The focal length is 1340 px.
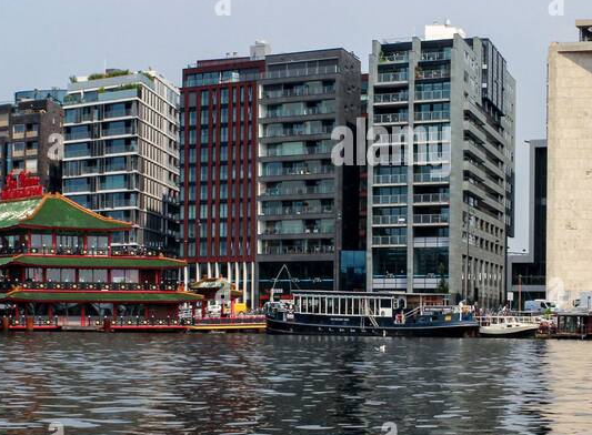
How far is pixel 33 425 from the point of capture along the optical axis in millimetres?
38986

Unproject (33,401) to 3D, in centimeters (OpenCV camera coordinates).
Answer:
(-942, 663, 4941)

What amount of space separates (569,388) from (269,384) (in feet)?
43.5

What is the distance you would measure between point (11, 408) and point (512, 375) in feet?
108

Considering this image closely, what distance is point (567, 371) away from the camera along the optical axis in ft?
257

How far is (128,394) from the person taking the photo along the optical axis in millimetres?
52714

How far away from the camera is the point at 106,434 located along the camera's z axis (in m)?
36.0

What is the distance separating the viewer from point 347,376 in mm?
66534

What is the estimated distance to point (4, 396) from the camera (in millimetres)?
51874

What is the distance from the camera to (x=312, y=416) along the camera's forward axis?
4209 centimetres

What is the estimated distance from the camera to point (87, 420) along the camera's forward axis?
40749 mm

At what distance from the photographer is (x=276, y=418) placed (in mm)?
41009

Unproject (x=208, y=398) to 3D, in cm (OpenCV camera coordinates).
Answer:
(-318, 664, 4963)

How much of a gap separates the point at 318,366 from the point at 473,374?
10.5 meters

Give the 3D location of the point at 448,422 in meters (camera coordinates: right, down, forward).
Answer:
(4.54, 6.11, 39.93)
